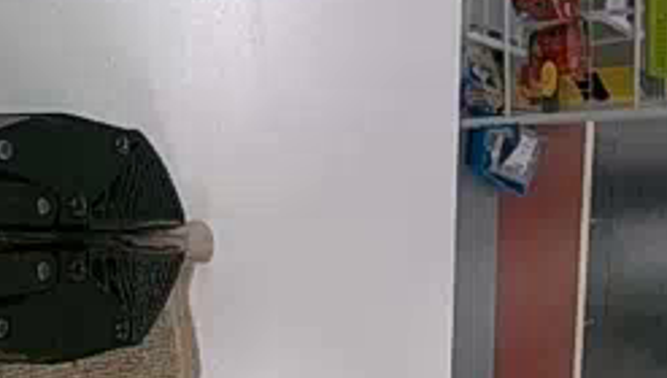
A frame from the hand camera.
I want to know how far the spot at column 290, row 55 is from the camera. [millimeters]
around 254 mm

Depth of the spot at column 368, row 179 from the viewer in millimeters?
around 292 mm

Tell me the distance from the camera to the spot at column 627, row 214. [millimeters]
around 3233 mm

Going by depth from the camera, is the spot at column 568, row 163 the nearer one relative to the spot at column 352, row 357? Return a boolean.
false

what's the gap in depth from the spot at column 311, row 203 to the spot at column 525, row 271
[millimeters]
around 2084 mm

